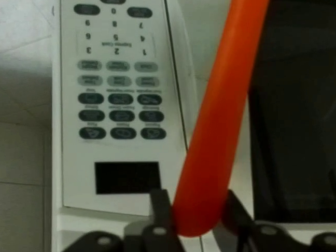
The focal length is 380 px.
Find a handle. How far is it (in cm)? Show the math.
Pixel: (219, 116)
Endpoints: (201, 105), (243, 115)
Size in pixels = sqrt((243 - 201)^2 + (115 - 105)^2) = 43 px
Physical size ≈ 1.7 cm
Depth = focal length * physical size / size in pixels = 380 * 1.7 / 43 = 15.0 cm
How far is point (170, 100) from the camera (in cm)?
24.5
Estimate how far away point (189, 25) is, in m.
0.241
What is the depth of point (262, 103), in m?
0.258
